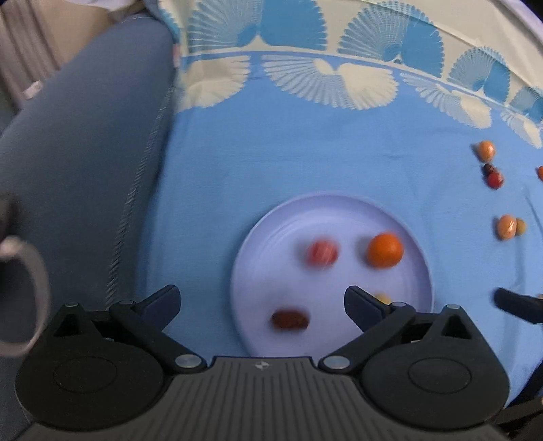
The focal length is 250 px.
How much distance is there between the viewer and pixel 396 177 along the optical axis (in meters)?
0.304

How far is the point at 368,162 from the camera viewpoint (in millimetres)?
317

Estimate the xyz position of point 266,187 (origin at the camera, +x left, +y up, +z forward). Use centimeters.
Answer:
(-0.3, 4.7, 29.9)

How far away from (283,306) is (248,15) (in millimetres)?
471

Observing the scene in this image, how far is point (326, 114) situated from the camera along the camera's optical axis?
0.363 m

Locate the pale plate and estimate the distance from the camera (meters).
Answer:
(417, 258), 0.228 meters

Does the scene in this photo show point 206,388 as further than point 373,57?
No

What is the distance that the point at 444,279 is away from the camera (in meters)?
0.233

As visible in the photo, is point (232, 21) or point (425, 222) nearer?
point (425, 222)

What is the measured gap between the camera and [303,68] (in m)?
0.413

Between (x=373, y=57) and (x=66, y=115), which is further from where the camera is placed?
(x=373, y=57)

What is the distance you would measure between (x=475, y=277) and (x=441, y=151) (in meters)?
0.215

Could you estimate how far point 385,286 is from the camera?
0.231 meters

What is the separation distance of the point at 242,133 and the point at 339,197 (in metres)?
0.174

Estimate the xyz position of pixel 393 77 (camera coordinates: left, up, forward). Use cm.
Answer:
(-27.2, 31.4, 41.2)

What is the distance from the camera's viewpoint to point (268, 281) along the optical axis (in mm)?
235

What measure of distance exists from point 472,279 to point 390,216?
147 millimetres

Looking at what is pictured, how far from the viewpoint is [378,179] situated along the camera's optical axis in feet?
0.995
